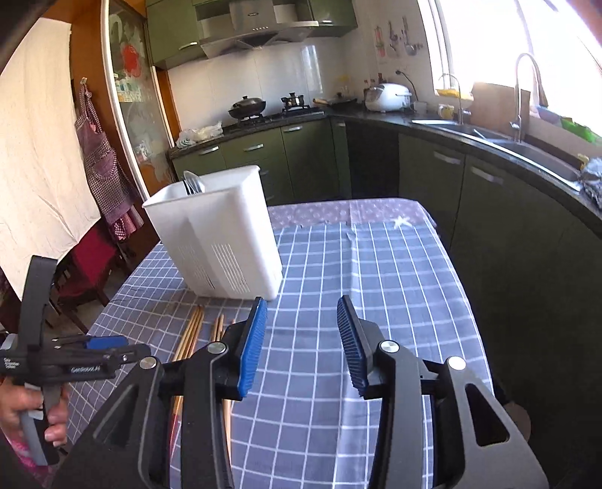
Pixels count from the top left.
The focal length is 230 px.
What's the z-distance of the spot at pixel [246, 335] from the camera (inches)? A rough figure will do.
It's 3 in away.
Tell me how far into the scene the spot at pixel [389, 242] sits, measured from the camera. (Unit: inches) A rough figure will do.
I'd say 13 in.
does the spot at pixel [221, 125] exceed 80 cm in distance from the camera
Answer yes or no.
yes
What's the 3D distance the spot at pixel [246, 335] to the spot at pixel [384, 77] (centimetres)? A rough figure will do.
They're about 208 cm apart.
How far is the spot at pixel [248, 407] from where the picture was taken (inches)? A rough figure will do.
Close to 7 in.
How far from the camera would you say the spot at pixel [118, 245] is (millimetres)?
Maybe 1225 mm.
